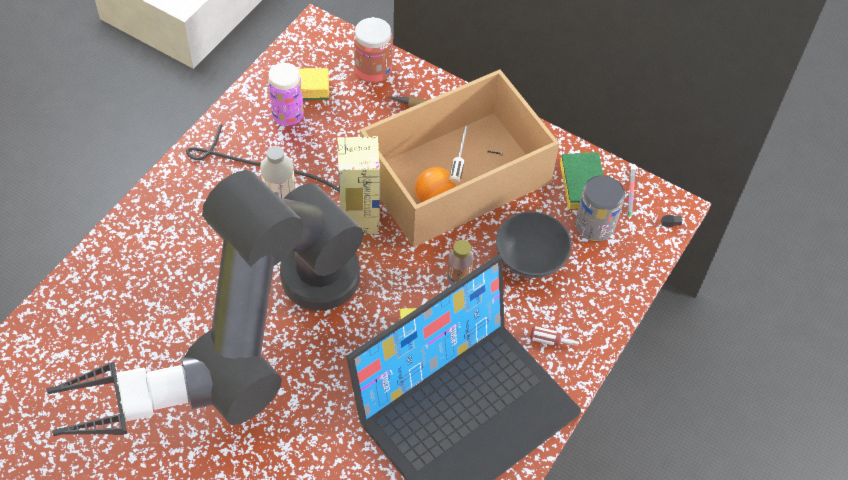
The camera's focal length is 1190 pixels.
Prompt: i need the depth for the laptop seen at x=456, y=387
Round it.
Response: The laptop seen at x=456, y=387 has a depth from the camera of 199cm.

Prompt: Give the depth of the jar seen at x=285, y=94 relative to the camera. Round it.
Response: The range from the camera to the jar seen at x=285, y=94 is 222cm.

Prompt: For this image, determine the depth of the bowl seen at x=533, y=244. Round it.
Response: Looking through the camera, the bowl seen at x=533, y=244 is about 216cm away.

Prompt: The screwdriver seen at x=549, y=337 is how far from the camera? Round it.
Response: The estimated depth of the screwdriver seen at x=549, y=337 from the camera is 204cm.

Prompt: I want to know how far the spot at pixel x=18, y=118 is from the camera. Round it.
Response: The photo places the spot at pixel x=18, y=118 at a depth of 333cm.

Prompt: Camera distance of the spot at pixel x=311, y=191? Round it.
Response: The distance between the lens and the spot at pixel x=311, y=191 is 197cm.

Prompt: Which of these two is further from the camera: the spot at pixel x=829, y=199, the spot at pixel x=306, y=302?
Response: Between the spot at pixel x=306, y=302 and the spot at pixel x=829, y=199, the one that lies farther from the camera is the spot at pixel x=829, y=199.

